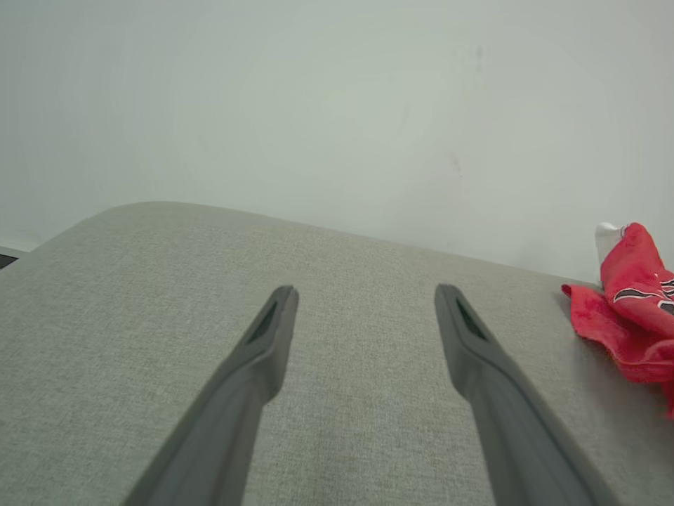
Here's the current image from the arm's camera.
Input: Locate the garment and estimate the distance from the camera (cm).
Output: (667, 330), 25 cm
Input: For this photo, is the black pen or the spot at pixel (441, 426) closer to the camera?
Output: Black pen not found.
